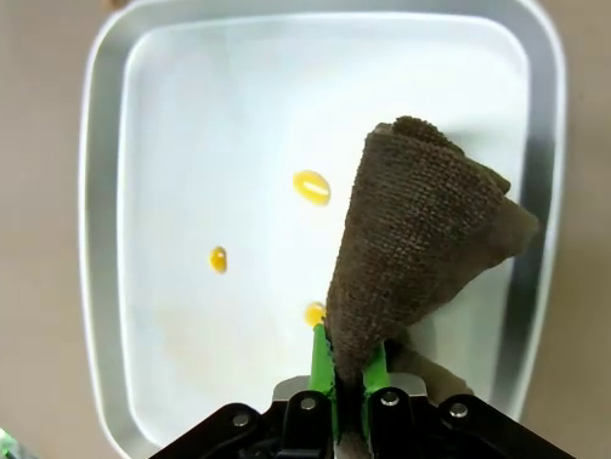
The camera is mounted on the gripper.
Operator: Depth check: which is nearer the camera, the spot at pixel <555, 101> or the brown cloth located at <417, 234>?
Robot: The brown cloth located at <417, 234>.
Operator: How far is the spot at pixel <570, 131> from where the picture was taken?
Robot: 203 millimetres.
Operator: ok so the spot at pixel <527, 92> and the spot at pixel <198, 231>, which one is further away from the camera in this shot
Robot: The spot at pixel <198, 231>.
